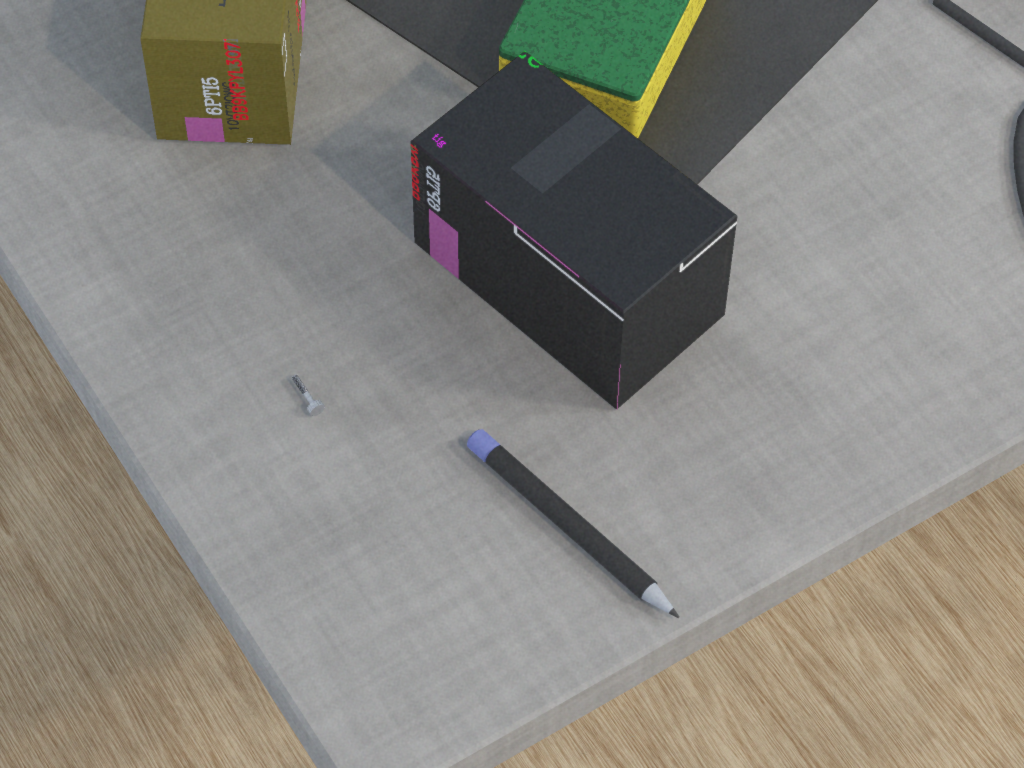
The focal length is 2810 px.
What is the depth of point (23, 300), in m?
1.236
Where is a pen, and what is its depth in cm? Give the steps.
Position in the image: (568, 520)
Opposite edges: (472, 435), (678, 617)
Size in pixels = √((678 − 472)² + (617 − 435)²) = 275 px
Actual size ≈ 11.8 cm
Distance = focal length × actual size / size in pixels = 2810 × 11.8 / 275 = 120.6 cm
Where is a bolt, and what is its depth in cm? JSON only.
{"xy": [313, 404], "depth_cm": 118.5}
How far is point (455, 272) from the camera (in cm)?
122.5
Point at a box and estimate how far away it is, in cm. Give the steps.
Position in the image: (571, 228)
Opposite edges: (440, 117), (702, 334)
Size in pixels = √((702 − 440)² + (334 − 117)²) = 340 px
Actual size ≈ 14.6 cm
Distance = focal length × actual size / size in pixels = 2810 × 14.6 / 340 = 120.7 cm
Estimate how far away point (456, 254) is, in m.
1.212
